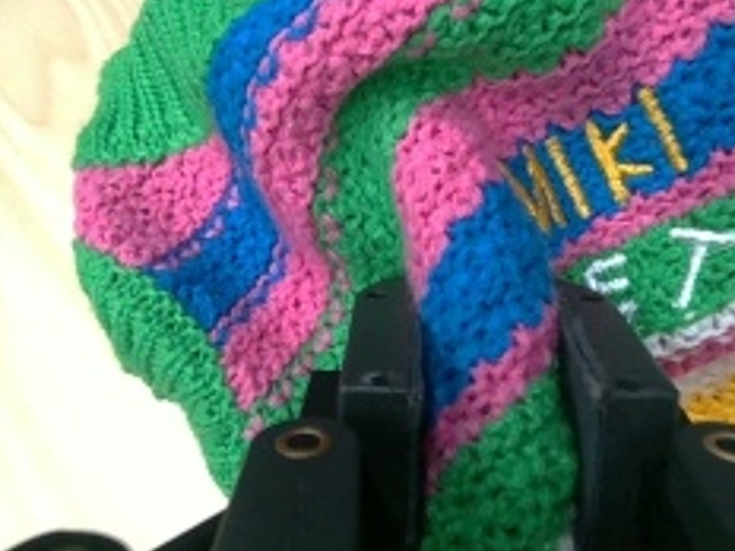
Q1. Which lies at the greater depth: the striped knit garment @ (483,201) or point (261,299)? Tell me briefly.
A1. It's point (261,299).

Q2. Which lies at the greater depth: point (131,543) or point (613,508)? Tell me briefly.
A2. It's point (131,543).

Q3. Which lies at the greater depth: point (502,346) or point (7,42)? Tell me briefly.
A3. It's point (7,42).

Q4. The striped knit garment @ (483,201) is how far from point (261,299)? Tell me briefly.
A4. Roughly 4.1 cm.

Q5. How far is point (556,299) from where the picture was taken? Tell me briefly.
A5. Its depth is about 8.3 cm.

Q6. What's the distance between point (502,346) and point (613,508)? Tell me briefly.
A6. Somewhere around 2.0 cm.

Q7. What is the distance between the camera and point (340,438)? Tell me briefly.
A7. It's 6.8 cm away.

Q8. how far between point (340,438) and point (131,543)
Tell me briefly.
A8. It comes to 11.6 cm.

